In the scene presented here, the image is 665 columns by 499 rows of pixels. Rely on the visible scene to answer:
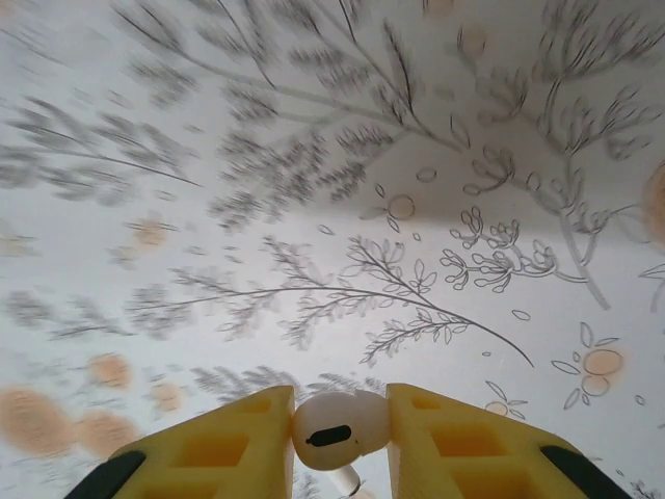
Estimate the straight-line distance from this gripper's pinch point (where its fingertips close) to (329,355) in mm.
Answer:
68

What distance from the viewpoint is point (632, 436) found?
0.155 meters

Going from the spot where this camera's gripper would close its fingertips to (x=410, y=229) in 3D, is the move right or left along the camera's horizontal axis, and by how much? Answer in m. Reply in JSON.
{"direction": "right", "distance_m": 0.025}

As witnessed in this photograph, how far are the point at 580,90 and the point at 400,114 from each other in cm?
5.5

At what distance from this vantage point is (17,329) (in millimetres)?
177

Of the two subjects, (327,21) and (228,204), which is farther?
(228,204)

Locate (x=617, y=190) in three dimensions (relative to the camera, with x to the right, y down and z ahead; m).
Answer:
(0.091, -0.019, 0.130)

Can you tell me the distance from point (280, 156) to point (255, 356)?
0.081 m

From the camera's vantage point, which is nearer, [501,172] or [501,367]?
[501,172]

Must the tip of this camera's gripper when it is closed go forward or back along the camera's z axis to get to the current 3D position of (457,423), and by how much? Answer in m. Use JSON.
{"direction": "back", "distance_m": 0.022}

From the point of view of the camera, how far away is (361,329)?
0.156 meters

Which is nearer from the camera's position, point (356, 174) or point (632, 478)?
point (356, 174)

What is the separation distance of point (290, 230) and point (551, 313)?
99 millimetres

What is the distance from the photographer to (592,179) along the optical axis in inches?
5.12

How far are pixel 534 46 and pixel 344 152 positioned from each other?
0.216 ft

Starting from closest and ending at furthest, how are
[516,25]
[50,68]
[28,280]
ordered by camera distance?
[516,25]
[50,68]
[28,280]

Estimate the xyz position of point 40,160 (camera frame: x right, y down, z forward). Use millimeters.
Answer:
(-113, -34, 153)

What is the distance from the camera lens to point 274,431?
7.0 cm

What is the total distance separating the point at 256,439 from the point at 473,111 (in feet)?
0.371

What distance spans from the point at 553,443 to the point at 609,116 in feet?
0.349

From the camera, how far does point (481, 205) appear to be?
0.137 m

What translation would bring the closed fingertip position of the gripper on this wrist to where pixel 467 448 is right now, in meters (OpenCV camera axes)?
(0.022, 0.000, -0.021)

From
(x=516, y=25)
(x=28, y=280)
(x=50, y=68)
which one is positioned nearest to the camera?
(x=516, y=25)

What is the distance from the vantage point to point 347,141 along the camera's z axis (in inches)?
5.37

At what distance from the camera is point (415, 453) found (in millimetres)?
62

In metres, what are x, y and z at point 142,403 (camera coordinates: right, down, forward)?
(-0.086, 0.069, 0.180)

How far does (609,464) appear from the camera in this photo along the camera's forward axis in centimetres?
15.9
